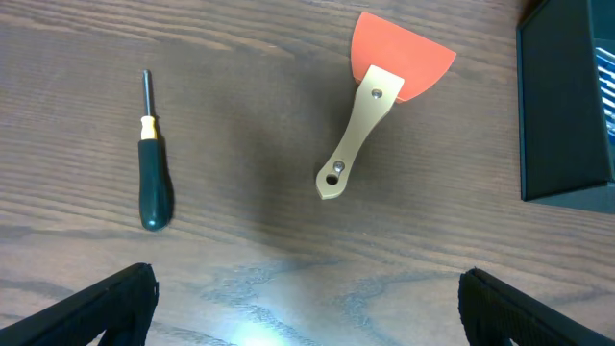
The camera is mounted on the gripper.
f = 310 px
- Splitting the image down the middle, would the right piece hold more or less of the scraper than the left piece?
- more
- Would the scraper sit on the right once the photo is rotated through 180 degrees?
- no
